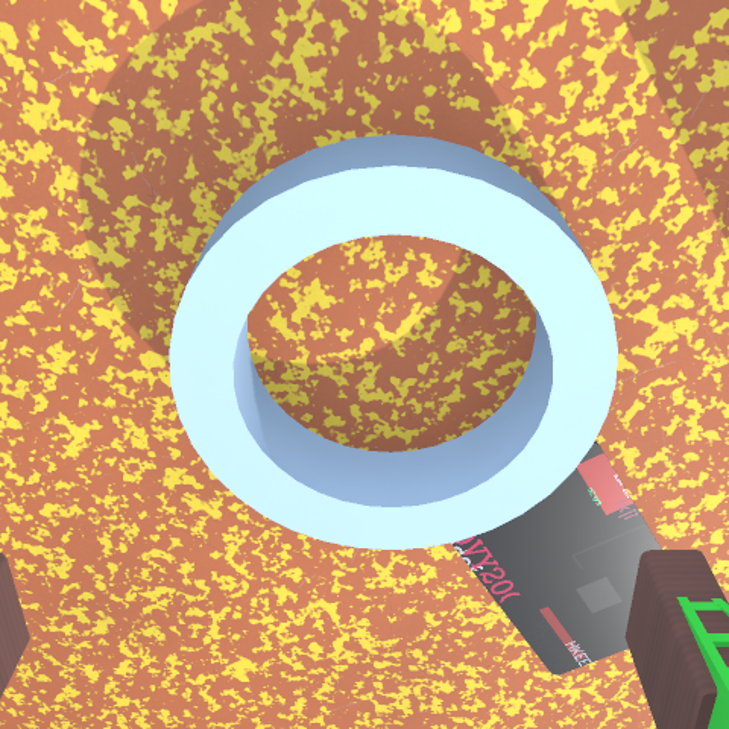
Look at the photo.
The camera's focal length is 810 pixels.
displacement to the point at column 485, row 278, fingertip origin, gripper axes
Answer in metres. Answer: That's 0.036m to the right, 0.022m up and 0.088m forward.
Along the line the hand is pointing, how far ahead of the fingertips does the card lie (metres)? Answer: 0.092m more.
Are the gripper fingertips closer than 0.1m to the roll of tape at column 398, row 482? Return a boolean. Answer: True
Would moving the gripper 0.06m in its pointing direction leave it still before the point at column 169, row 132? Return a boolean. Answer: True
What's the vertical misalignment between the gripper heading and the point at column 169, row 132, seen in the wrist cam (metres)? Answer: Just 0.059m up.
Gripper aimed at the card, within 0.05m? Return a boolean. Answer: False
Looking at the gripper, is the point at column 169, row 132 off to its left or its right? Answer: My answer: left.
